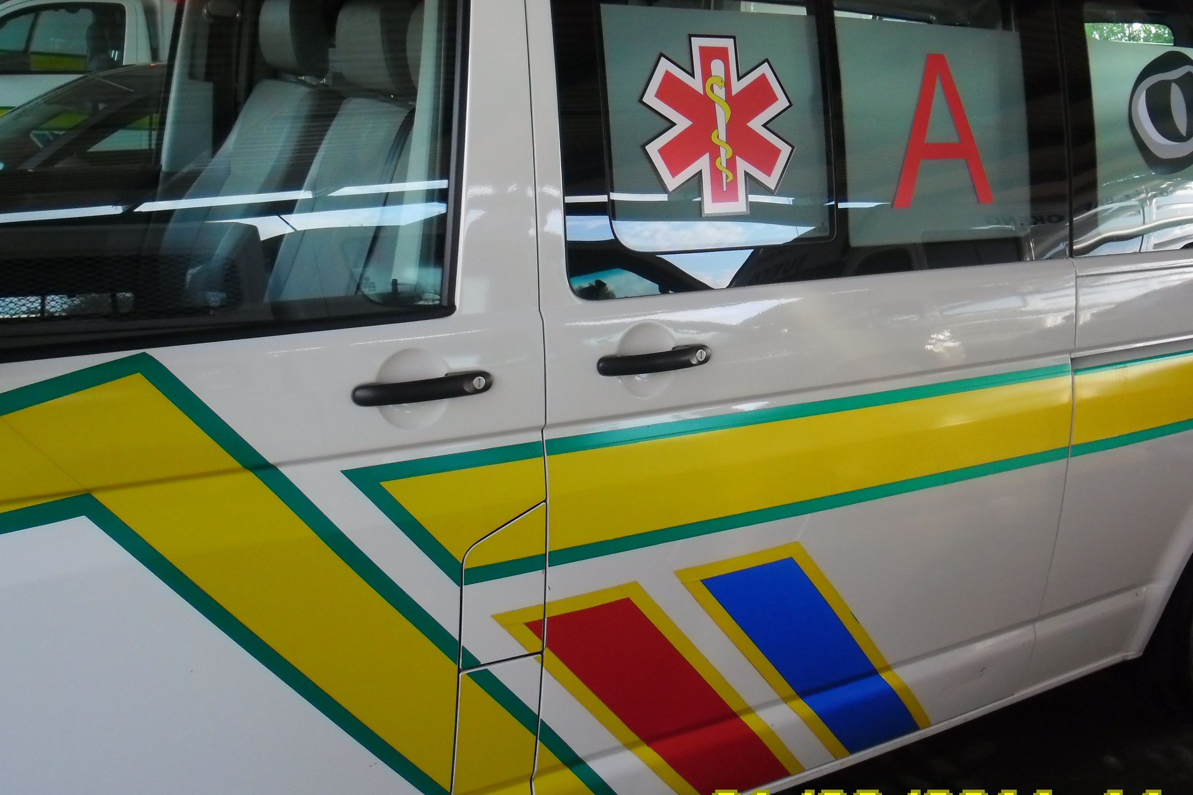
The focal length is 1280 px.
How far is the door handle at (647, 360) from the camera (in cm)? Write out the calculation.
Opposite edges: (596, 369), (711, 353)
Physical size ≈ 18.2 cm
Size in pixels = √((711 - 596)² + (369 - 353)²) = 116 px
Distance from the camera = focal length × physical size / size in pixels = 1280 × 18.2 / 116 = 200.8 cm
